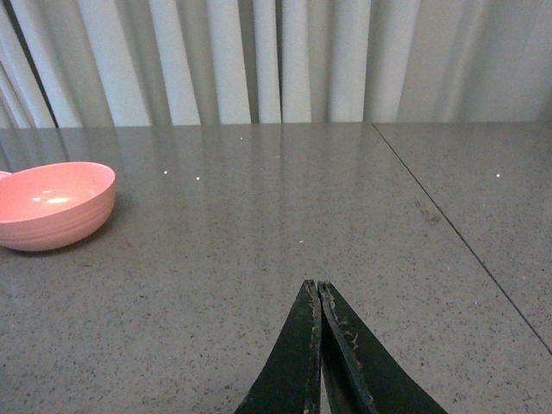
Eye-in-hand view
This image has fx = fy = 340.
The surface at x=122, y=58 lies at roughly 65.8 cm from the camera.
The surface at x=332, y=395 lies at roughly 8.0 cm from the camera.
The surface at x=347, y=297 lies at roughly 28.8 cm from the camera.
